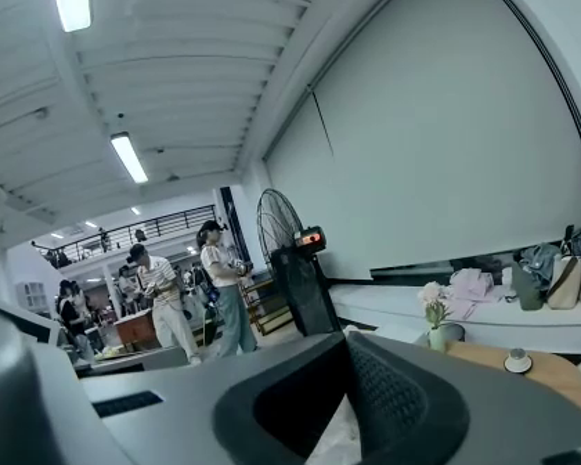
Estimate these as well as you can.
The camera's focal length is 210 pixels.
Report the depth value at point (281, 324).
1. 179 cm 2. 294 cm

2. 294 cm

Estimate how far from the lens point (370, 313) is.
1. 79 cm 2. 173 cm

2. 173 cm

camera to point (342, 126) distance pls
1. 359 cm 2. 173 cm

2. 173 cm

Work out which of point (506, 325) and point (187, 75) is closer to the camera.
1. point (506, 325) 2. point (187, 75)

1. point (506, 325)

